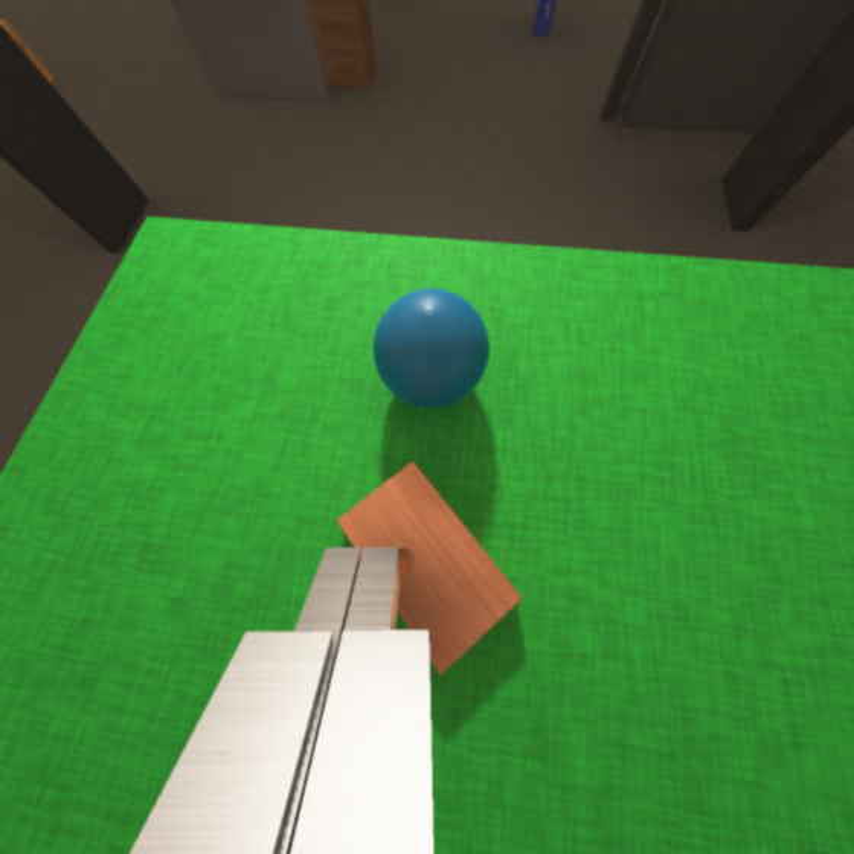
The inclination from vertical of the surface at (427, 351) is 56°.
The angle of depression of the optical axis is 71°.
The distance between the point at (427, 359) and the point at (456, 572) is 10.7 cm.
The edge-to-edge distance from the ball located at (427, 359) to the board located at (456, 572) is 3.1 cm.
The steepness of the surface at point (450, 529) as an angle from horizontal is 0°.
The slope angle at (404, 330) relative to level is 25°.
